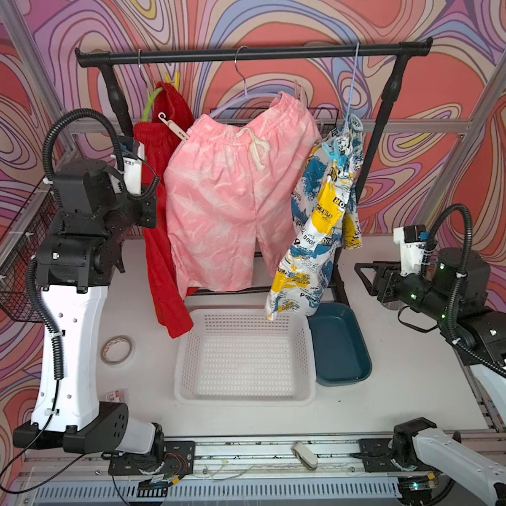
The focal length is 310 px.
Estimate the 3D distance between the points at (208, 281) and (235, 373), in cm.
27.3
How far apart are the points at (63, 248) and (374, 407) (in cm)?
81.6
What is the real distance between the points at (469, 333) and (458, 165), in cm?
78.1
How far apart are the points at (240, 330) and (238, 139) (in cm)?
53.6
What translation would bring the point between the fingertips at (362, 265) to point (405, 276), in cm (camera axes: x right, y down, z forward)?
4.3, 2.1, -9.9
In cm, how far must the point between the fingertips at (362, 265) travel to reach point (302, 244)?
14.7
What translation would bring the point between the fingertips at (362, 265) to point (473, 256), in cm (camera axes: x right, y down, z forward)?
9.8, -1.2, -19.5
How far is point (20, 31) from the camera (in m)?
0.719
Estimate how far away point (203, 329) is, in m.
0.931
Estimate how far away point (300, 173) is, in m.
0.792
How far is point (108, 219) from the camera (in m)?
0.449
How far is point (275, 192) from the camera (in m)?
0.813
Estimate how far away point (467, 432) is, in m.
0.712
